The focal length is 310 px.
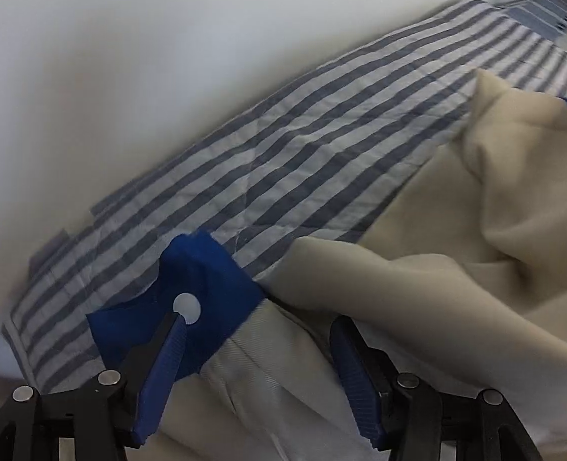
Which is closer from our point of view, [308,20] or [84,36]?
[84,36]

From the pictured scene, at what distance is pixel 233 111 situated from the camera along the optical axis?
22.8 cm

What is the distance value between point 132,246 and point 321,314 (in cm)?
13.7

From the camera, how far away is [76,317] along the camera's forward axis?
17.6 cm

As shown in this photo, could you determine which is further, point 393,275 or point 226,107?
point 226,107

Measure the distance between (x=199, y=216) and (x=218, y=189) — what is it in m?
0.02

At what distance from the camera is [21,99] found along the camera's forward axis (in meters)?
0.11

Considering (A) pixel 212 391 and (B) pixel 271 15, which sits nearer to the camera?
(A) pixel 212 391

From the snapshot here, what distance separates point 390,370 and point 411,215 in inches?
3.61

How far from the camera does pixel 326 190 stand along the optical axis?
18.0cm

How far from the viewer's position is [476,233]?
0.13 metres

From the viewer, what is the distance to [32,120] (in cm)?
12.0

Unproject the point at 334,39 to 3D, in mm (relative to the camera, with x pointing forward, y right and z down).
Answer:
(240, 50, -172)

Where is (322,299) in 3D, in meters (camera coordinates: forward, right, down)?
(0.108, 0.014, 0.024)

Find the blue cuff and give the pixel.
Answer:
[197, 290]

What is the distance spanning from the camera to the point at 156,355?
0.08m

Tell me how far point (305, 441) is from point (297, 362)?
0.04m

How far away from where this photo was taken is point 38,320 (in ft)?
0.59
